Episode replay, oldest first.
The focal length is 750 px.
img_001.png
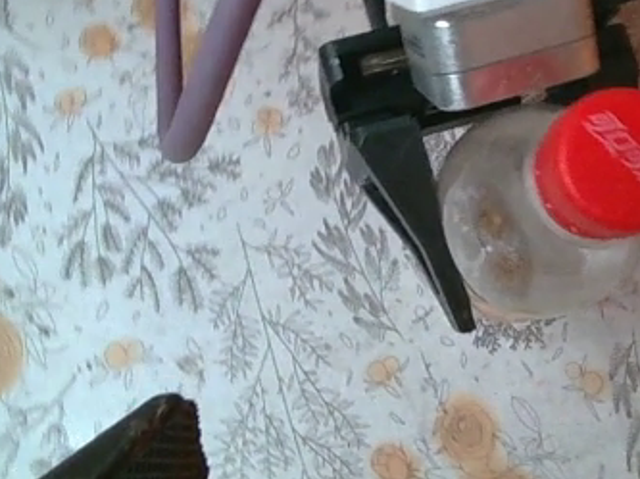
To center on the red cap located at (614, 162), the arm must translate right.
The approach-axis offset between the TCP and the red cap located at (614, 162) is 57 mm.
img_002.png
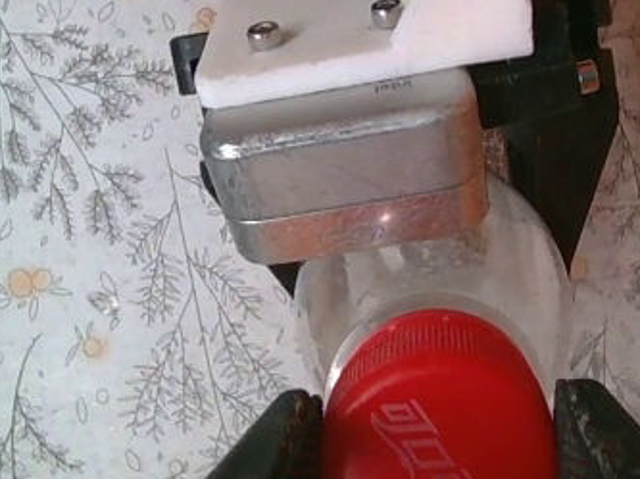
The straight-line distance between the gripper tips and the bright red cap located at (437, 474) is 8 mm.
